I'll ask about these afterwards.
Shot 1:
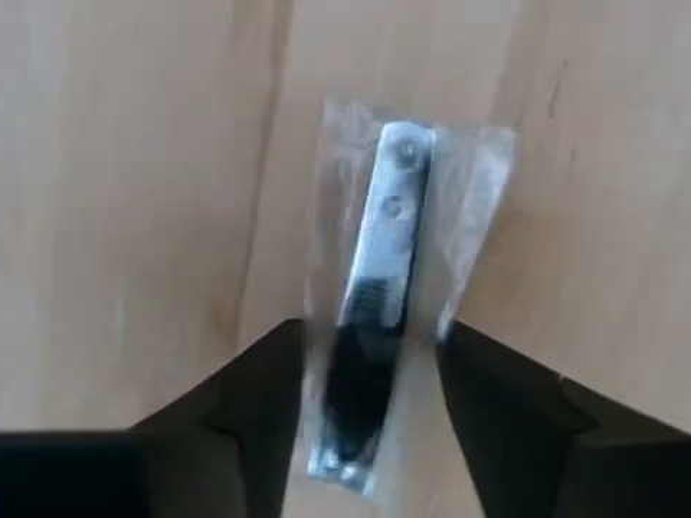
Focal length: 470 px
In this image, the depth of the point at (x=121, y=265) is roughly 0.105 meters.
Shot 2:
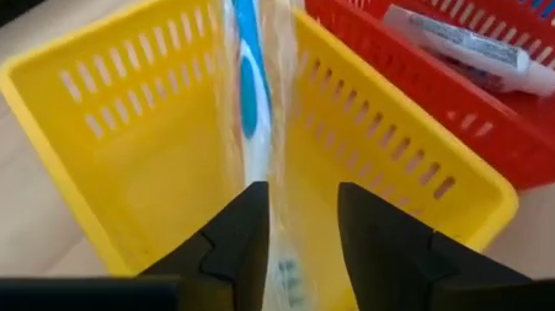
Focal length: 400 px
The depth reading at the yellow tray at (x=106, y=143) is 0.181 meters.
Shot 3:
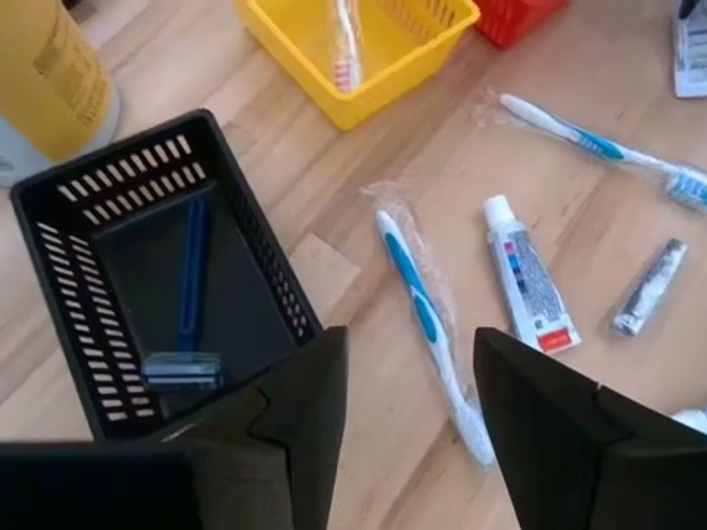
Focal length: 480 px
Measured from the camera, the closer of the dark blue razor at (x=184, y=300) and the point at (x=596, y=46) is the dark blue razor at (x=184, y=300).
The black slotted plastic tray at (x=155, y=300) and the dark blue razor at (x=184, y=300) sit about 0.020 meters from each other.
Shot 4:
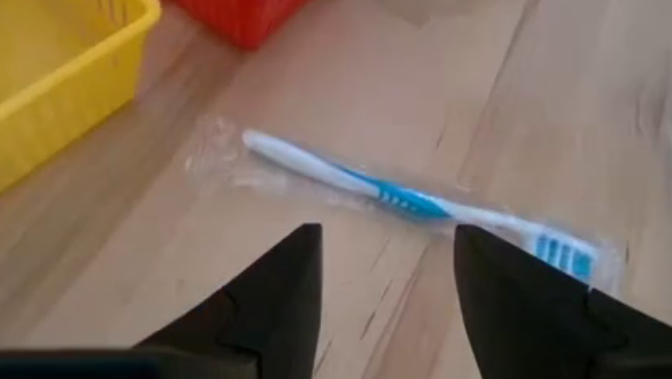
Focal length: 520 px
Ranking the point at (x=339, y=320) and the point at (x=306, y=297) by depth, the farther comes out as the point at (x=339, y=320).
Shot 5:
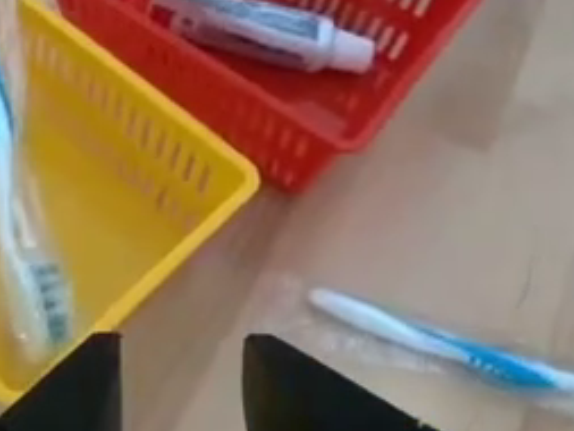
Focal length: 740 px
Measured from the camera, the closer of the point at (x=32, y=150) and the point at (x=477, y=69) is the point at (x=32, y=150).
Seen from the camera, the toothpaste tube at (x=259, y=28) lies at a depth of 0.325 meters.
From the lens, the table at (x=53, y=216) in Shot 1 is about 0.101 meters away.
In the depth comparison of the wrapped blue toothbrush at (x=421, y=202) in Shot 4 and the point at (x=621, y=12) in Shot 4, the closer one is the wrapped blue toothbrush at (x=421, y=202) in Shot 4.
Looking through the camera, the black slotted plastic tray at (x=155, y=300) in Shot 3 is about 0.287 meters away.
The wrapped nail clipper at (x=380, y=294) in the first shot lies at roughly 0.098 meters from the camera.
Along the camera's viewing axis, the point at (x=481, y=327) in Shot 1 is 0.117 meters out.
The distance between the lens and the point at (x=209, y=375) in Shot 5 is 0.268 meters.
